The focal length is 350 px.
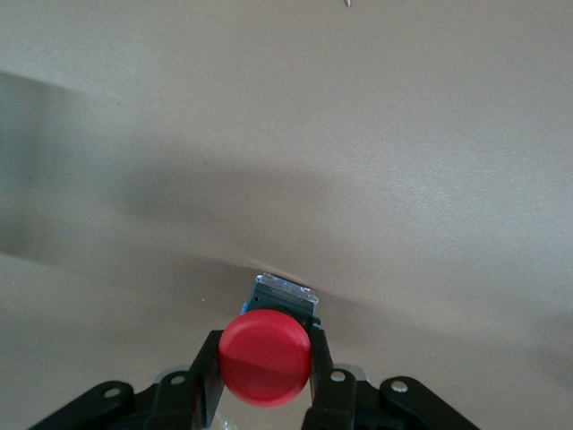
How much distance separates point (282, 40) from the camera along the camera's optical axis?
0.201 metres

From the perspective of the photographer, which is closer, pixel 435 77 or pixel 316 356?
pixel 316 356

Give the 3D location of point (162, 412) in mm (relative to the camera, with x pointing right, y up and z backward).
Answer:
(-34, -52, -93)

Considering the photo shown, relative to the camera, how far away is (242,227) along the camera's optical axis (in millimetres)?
218

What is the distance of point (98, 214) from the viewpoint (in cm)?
22.0

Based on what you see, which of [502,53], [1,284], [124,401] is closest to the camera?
[124,401]

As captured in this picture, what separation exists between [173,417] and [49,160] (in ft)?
0.645

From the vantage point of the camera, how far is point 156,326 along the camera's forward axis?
230mm

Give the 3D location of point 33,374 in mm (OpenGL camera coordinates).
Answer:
(-178, -108, -239)

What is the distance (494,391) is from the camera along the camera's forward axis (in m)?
0.226

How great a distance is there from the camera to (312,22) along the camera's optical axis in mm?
199

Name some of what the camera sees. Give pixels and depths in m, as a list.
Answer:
- red button (267, 356): 0.143 m

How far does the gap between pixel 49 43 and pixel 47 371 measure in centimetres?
21.4

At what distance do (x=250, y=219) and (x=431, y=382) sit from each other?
0.160 meters

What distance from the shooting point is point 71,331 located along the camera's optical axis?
23.3 cm

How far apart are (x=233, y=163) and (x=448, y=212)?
5.31 inches

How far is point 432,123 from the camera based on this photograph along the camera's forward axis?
0.668 feet

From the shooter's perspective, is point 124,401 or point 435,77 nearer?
point 124,401
